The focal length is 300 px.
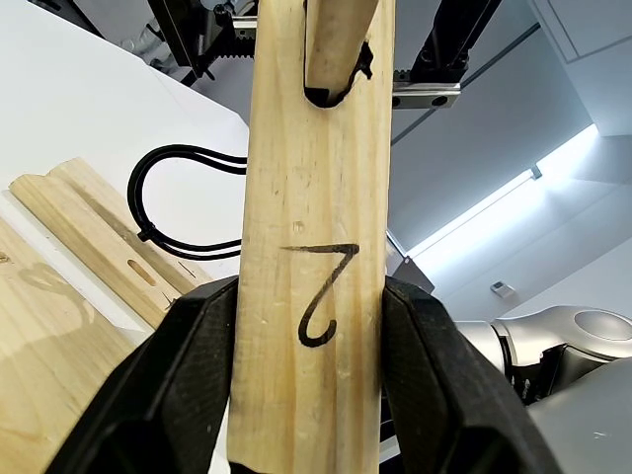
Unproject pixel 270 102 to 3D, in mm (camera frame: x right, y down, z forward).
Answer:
(-13, -43, 83)

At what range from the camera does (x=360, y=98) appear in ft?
0.268

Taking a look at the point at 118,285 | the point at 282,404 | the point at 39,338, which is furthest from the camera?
the point at 118,285

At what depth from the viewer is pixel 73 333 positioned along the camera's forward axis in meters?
0.186

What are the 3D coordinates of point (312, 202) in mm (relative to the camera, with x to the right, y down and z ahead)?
(-1, -15, 81)

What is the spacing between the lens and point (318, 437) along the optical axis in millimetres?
76

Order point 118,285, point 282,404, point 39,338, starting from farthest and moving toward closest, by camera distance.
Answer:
point 118,285 > point 39,338 > point 282,404

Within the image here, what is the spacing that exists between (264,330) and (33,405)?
153 mm

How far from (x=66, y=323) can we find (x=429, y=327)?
0.217m

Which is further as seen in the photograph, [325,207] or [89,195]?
[89,195]

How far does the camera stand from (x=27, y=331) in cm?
16.4

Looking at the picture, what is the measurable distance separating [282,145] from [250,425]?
0.074 metres

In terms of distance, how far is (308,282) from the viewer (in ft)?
0.261

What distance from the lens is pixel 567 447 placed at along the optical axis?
0.194m

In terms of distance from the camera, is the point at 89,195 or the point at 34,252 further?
the point at 89,195

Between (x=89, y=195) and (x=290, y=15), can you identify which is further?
(x=89, y=195)

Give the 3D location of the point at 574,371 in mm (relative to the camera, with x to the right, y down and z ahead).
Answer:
(220, 96, 254)

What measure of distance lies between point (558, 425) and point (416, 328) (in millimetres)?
230

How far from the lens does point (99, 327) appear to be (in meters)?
0.202

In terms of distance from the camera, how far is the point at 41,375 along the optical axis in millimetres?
157

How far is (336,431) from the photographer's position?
0.076 metres

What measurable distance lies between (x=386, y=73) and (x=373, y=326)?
0.070 metres
